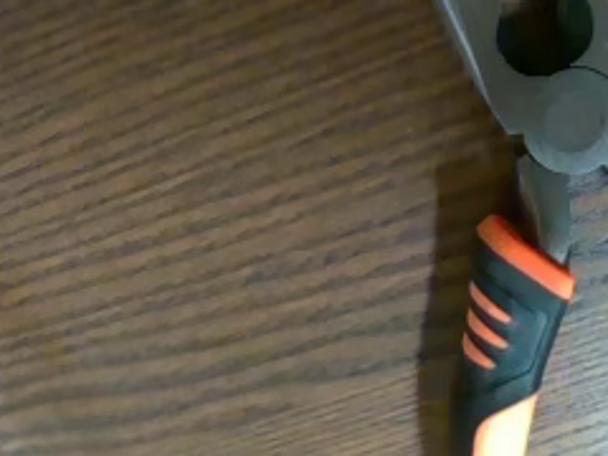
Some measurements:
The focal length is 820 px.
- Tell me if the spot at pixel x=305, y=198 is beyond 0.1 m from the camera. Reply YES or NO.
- YES
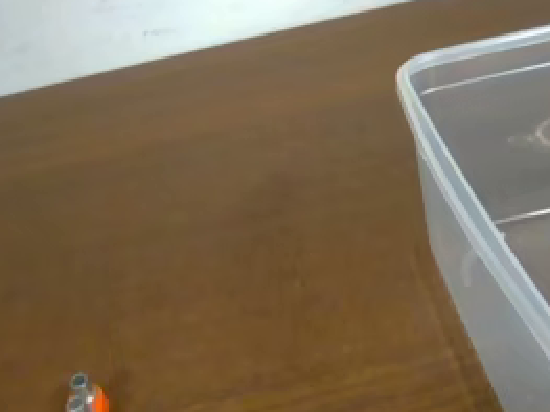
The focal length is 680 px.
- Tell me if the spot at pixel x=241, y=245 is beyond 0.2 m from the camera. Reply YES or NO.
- YES
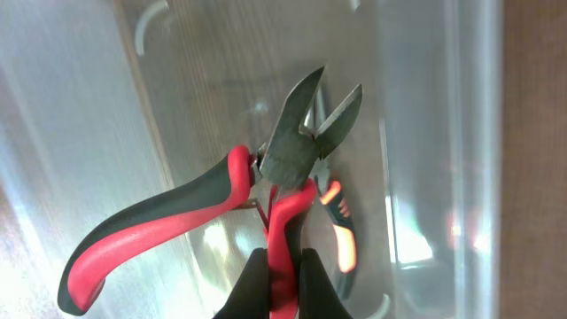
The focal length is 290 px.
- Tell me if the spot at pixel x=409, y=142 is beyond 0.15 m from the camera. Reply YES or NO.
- YES
